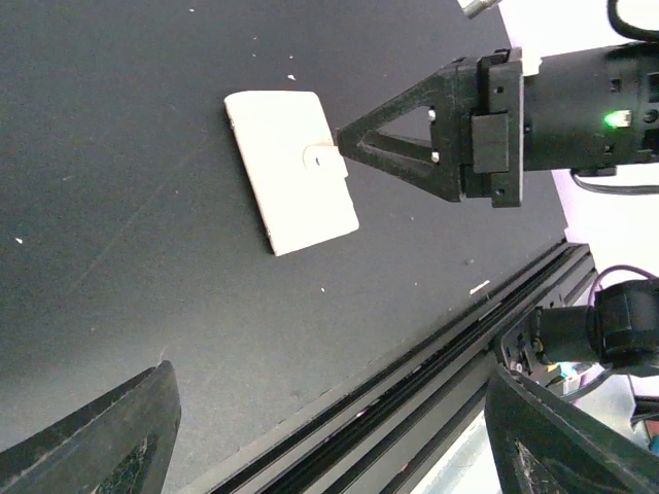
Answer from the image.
Input: the depth at the spot at pixel 280,223? Answer in a sentence.
Output: Along the camera's viewing axis, the spot at pixel 280,223 is 25.7 cm out.
Input: whats closer to the camera the spot at pixel 410,393 or the spot at pixel 404,40
Answer in a sentence.
Output: Between the spot at pixel 410,393 and the spot at pixel 404,40, the one that comes first in depth is the spot at pixel 410,393.
Input: Which is more close to camera, the spot at pixel 625,93 or the spot at pixel 616,353? Answer in a sentence.
Output: Checking the spot at pixel 625,93 against the spot at pixel 616,353, the one with less depth is the spot at pixel 625,93.
Input: Measure the straight-line distance from the spot at pixel 410,393 to the spot at pixel 625,93. Reply in plain English.
Output: Straight-line distance, the spot at pixel 410,393 to the spot at pixel 625,93: 24.8 cm.
Input: For this image, determine the depth of the spot at pixel 373,402. Answer in a sentence.
Output: The distance from the camera to the spot at pixel 373,402 is 30.6 cm.
Input: Tell me the distance from the viewpoint to the spot at pixel 550,134. Answer in a sentence.
Output: In camera coordinates, the spot at pixel 550,134 has a depth of 18.6 cm.
